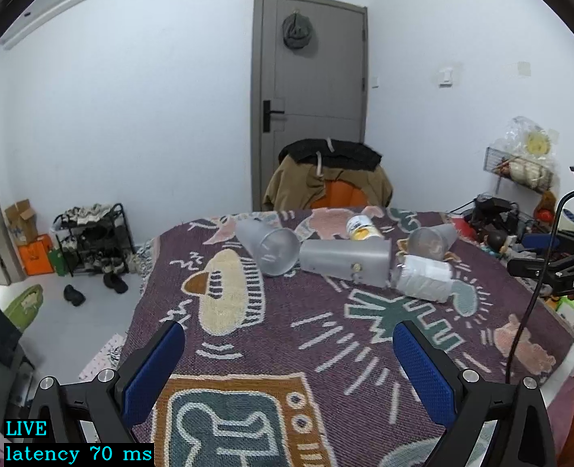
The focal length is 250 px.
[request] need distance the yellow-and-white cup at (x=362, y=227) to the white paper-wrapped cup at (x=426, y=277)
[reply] 174 mm
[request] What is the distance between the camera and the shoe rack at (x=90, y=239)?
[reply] 1440 mm
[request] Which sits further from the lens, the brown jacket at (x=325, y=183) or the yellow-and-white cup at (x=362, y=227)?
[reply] The brown jacket
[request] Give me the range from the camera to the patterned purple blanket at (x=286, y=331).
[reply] 317 mm
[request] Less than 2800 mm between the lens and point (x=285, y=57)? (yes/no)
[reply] Yes
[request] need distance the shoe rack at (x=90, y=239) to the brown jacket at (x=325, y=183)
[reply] 1693 mm
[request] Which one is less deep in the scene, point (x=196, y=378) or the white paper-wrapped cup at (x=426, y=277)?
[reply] Point (x=196, y=378)
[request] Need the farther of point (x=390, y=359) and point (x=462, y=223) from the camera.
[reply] Point (x=462, y=223)
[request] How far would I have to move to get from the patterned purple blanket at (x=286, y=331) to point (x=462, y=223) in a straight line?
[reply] 729 mm
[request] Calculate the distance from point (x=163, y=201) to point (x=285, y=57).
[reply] 1372 mm
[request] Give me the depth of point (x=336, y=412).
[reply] 208 mm
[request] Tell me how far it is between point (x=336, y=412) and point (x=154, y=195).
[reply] 1846 mm
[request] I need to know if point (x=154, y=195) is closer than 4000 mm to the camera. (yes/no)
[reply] Yes
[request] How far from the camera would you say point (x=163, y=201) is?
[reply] 1697 mm
